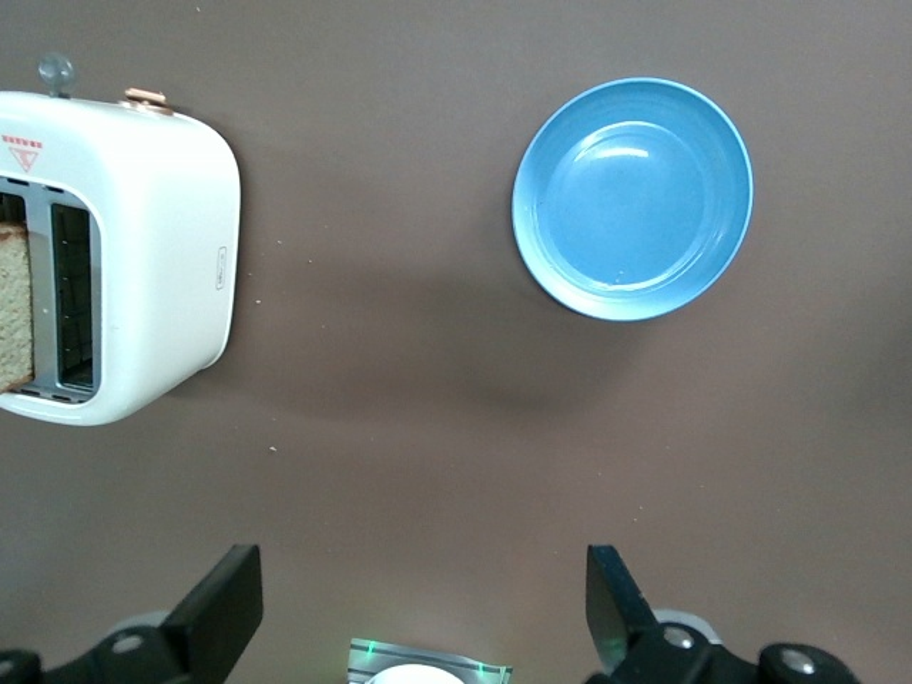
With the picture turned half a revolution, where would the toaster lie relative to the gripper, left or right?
right
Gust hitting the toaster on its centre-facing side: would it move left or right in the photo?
left
